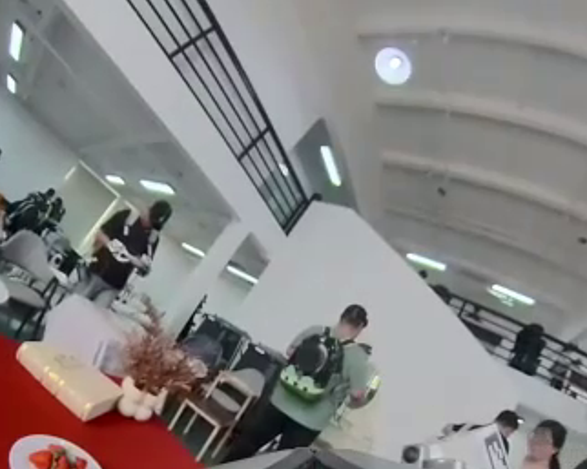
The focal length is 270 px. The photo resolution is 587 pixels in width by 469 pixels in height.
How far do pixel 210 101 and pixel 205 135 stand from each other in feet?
1.55

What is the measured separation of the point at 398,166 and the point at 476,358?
3930 millimetres

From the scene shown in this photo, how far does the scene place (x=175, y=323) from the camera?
347.6cm

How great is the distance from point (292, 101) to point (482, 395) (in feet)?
15.63

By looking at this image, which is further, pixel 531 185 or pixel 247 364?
pixel 531 185

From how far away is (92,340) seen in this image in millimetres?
1225

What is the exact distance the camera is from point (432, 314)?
3014 mm

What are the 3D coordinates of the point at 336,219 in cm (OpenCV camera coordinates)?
(66.5, -23.9, 436.9)

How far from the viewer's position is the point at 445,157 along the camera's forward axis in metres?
4.72

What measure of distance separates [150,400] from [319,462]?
67.6 centimetres

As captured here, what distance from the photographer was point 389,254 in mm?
3734

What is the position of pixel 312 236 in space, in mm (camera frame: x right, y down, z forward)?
(290, 22, 4256)

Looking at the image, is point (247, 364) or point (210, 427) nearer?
point (210, 427)

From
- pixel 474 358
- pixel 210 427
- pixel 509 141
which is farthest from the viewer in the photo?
pixel 509 141

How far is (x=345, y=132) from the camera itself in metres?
5.09

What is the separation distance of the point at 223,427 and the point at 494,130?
529.2cm

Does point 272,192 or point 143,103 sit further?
point 272,192

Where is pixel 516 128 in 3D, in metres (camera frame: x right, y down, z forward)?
(3.272, -1.808, 3.549)

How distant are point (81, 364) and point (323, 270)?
11.205ft

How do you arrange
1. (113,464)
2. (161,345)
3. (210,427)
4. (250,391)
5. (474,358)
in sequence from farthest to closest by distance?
(474,358), (250,391), (210,427), (161,345), (113,464)

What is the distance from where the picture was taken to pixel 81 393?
1.382 ft

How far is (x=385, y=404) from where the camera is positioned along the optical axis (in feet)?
8.04

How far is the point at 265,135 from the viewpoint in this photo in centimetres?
409.2
